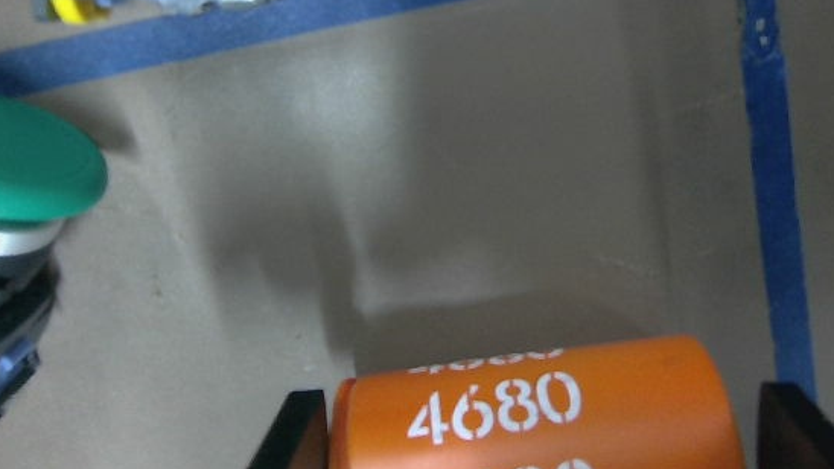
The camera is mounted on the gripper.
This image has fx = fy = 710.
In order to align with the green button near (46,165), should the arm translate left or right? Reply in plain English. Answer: Horizontally, the green button near (46,165) is offset from the gripper to the left.
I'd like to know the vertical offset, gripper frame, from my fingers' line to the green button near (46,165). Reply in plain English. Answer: Aligning the fingers with the green button near (46,165), as seen in the wrist camera, takes a vertical move of 5.7cm up.
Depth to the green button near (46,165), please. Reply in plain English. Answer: From the viewpoint of this photo, the green button near (46,165) is 13.6cm away.
